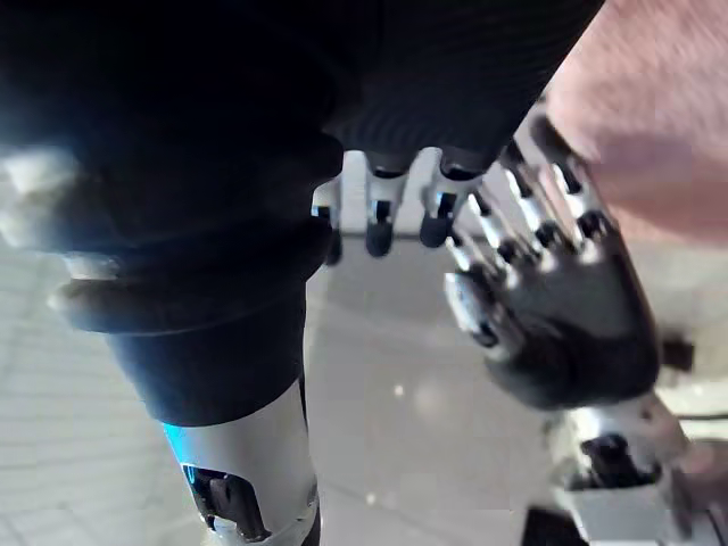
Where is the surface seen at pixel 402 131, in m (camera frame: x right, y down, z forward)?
(0.012, -0.040, 0.089)

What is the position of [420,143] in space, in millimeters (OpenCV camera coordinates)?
(18, -39, 95)

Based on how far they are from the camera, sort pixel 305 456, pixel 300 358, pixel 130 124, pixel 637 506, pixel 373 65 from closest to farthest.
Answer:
1. pixel 130 124
2. pixel 373 65
3. pixel 300 358
4. pixel 305 456
5. pixel 637 506

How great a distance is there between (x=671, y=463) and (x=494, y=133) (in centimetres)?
27.9

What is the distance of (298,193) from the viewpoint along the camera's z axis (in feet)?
0.20

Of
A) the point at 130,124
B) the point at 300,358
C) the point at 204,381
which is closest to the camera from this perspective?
the point at 130,124

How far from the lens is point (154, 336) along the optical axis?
68 mm

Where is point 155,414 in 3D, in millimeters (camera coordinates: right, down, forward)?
(-52, 33, 90)

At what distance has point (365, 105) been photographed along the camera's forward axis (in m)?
0.08

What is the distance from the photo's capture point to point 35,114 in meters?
0.04

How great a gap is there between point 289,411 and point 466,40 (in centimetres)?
9.9

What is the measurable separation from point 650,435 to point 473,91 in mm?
271

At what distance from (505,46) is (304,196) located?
0.152ft

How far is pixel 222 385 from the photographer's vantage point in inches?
3.29

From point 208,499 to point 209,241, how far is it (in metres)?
0.09

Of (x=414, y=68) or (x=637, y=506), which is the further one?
(x=637, y=506)

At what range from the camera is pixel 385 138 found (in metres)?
0.09

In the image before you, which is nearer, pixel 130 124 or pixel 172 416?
pixel 130 124

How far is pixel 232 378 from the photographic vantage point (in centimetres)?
8.4

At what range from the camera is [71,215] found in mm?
46

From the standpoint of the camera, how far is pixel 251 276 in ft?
0.20

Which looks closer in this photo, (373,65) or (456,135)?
(373,65)
